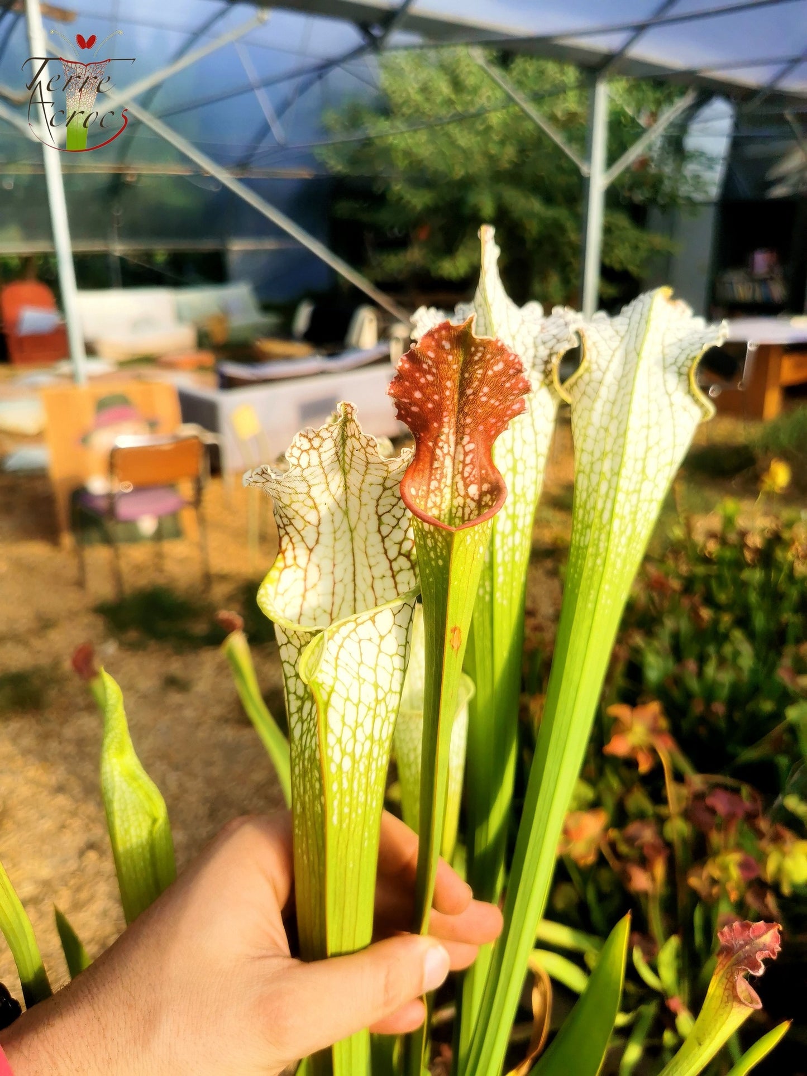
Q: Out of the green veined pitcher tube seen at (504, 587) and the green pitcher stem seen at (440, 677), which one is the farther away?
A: the green veined pitcher tube
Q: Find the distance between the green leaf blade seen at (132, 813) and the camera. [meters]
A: 0.339 m
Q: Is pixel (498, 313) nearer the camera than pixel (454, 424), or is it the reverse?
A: pixel (454, 424)
